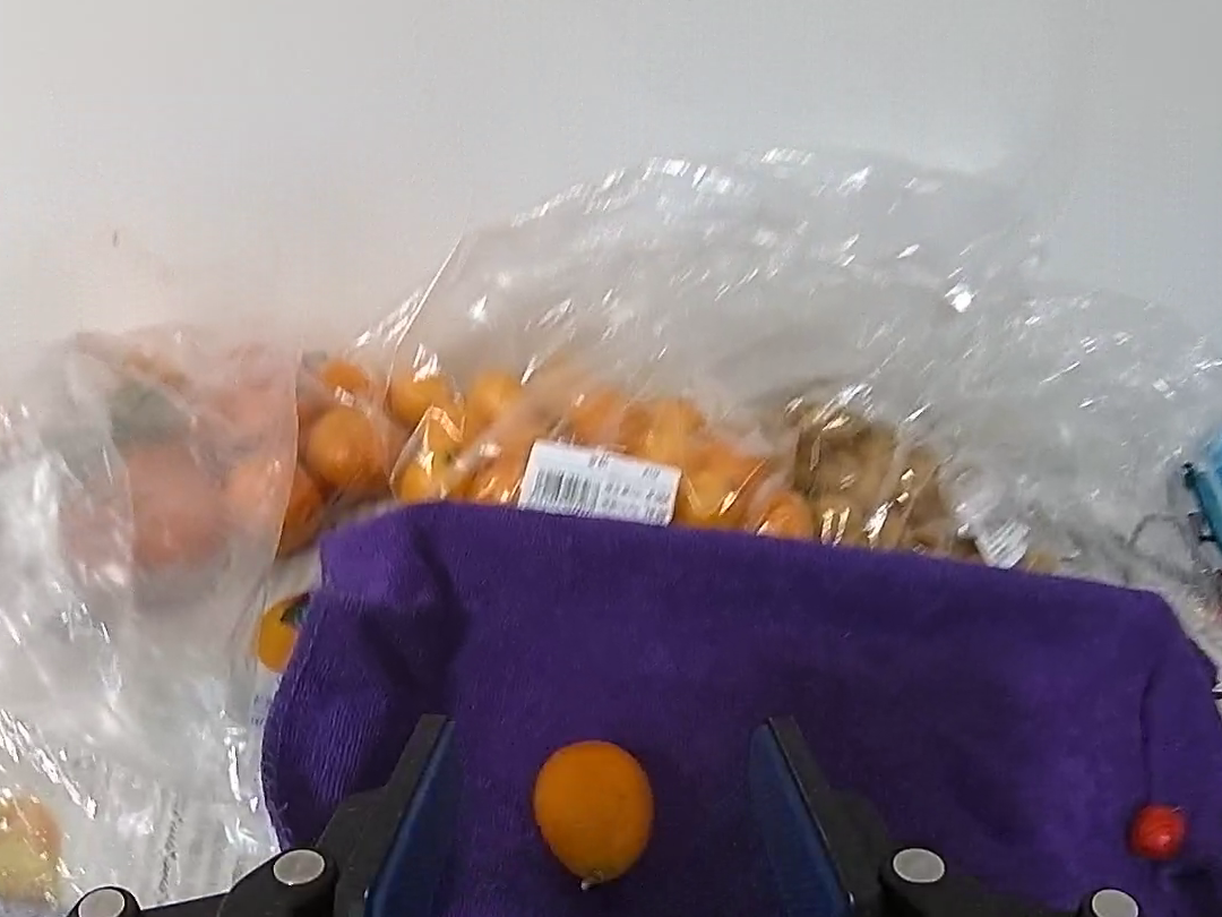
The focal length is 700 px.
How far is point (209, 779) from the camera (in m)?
0.180
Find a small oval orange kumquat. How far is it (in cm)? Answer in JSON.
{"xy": [594, 808], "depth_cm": 16.6}
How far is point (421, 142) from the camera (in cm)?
25.7
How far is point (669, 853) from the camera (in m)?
0.186
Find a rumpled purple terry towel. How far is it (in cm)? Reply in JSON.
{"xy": [733, 653], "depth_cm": 23.7}
